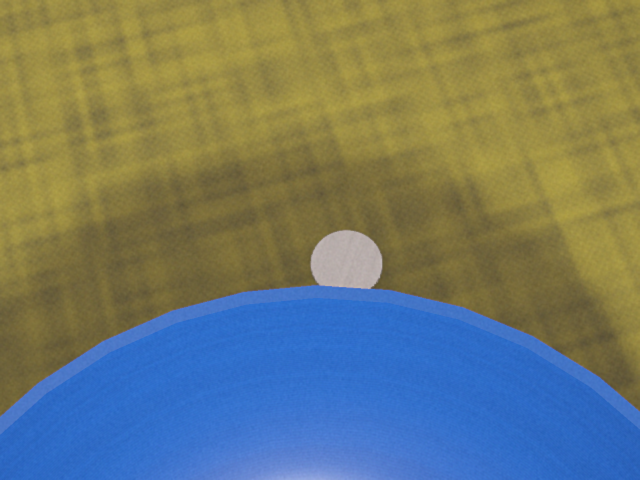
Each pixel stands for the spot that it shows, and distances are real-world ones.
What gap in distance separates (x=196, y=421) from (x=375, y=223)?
0.09 meters

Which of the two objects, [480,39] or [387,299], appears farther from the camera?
[480,39]

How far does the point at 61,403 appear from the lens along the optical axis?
22.7 cm

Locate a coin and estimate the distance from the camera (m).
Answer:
[346,261], 0.299 m

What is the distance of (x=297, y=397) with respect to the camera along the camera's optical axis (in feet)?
0.83

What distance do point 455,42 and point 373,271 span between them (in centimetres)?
8.5

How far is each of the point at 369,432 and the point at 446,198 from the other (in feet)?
0.27

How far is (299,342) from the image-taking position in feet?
0.80

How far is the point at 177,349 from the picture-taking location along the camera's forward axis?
0.23 meters

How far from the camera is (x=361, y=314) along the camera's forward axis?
234 mm

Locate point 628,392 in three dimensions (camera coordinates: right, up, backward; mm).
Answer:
(84, -42, -284)

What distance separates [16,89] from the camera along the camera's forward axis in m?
0.33

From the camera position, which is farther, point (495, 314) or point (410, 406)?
point (495, 314)

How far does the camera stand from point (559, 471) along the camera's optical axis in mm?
241

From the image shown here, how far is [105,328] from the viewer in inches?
11.54

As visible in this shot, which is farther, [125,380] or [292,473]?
[292,473]

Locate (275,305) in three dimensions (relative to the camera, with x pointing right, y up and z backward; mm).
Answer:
(-10, -15, -231)

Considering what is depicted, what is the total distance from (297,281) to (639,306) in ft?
0.32
